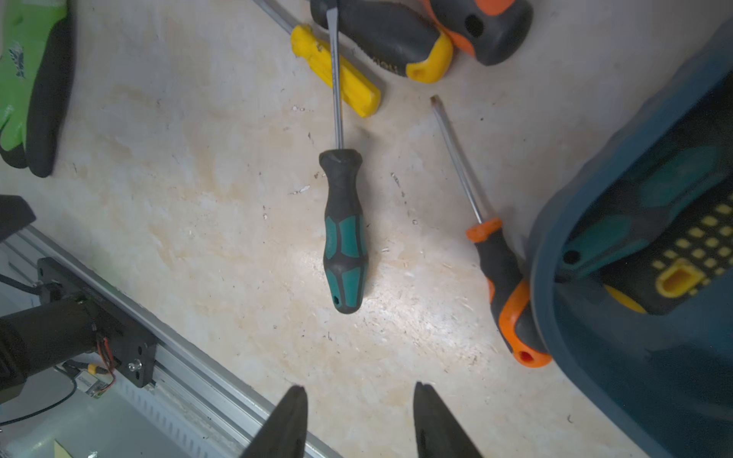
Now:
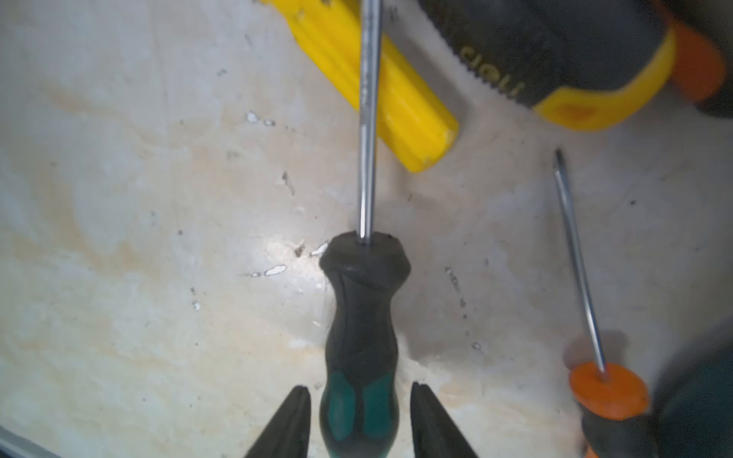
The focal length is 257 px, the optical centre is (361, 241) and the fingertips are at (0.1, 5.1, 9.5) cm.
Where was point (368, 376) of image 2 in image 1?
[342, 216]
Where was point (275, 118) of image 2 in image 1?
[304, 106]
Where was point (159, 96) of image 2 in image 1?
[256, 105]
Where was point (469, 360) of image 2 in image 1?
[412, 232]
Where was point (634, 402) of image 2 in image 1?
[490, 225]
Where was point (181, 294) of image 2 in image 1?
[258, 210]
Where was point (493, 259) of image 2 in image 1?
[415, 164]
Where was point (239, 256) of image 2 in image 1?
[287, 183]
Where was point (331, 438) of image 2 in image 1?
[326, 259]
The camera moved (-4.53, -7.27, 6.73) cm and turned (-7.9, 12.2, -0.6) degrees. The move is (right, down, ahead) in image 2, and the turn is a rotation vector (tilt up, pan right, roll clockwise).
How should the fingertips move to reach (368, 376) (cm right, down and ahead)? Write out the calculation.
Match in image 1: (342, 216)
Lens distortion: small
Corrected for the turn = (342, 216) rotated by (7.9, -12.2, 0.6) degrees = (284, 177)
Parallax in y = 177 - 376 = -199 px
Pixels from centre = 177 - 241 = -64 px
Depth = (focal length · move down - pixels from centre · move ahead) / parallax = (257 · (-7.27) - (-64) · 6.73) / (-199) = (-1868.39 - (-430.72)) / (-199) = -1437.67 / (-199) = 7.2 cm
Right of the camera ≈ 0.2 cm
Down from the camera ≈ 3.5 cm
From the fingertips = (right, down, depth) - fingertips = (0.2, 3.5, 7.2) - (0.1, 5.1, 9.5) = (0.1, -1.6, -2.3) cm
If I closed now, would that point be between the fingertips? no
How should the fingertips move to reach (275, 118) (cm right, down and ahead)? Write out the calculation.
Match in image 1: (304, 106)
Lens distortion: small, but non-square pixels can throw off triangulation
Estimated depth ≈ 8.4 cm
Right of the camera ≈ -2.8 cm
Down from the camera ≈ -3.8 cm
From the fingertips = (right, down, depth) - fingertips = (-2.8, -3.8, 8.4) - (0.1, 5.1, 9.5) = (-2.9, -8.9, -1.1) cm
If I closed now, would that point be between the fingertips? no
